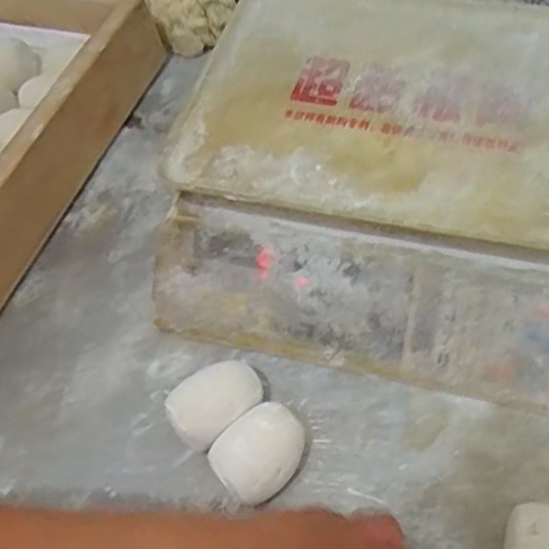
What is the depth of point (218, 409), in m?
0.406
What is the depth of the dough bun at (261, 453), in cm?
40.4
